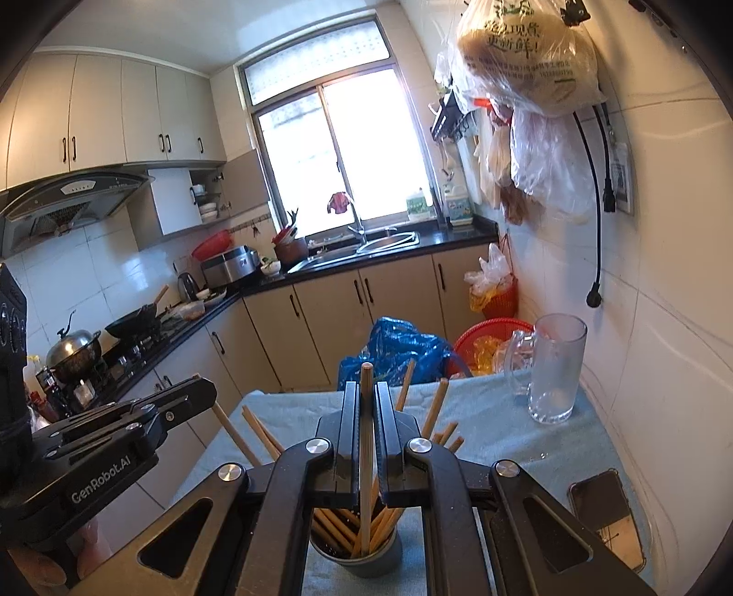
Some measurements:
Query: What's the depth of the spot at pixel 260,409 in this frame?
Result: The depth is 0.57 meters.
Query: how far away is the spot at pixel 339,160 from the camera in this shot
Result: I'd estimate 1.73 meters.
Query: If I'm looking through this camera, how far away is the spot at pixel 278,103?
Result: I'd estimate 1.60 meters.
